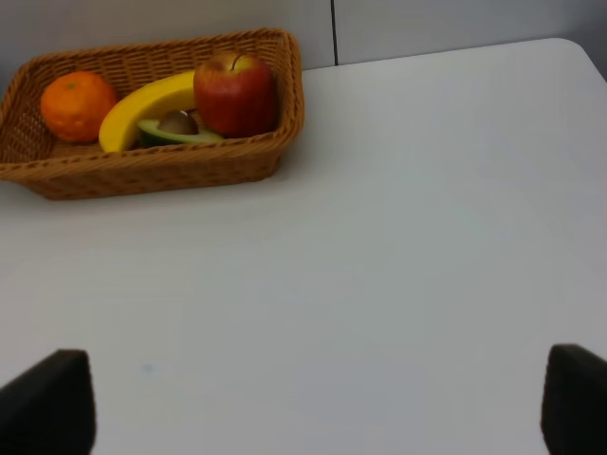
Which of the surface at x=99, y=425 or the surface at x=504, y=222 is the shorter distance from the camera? surface at x=99, y=425
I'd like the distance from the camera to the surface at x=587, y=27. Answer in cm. 65.0
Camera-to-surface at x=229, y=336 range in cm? 43.5
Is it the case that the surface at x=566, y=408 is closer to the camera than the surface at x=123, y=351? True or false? True.
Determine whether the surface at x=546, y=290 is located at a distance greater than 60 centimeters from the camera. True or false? False.
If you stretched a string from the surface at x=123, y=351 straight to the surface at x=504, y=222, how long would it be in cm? 32.3
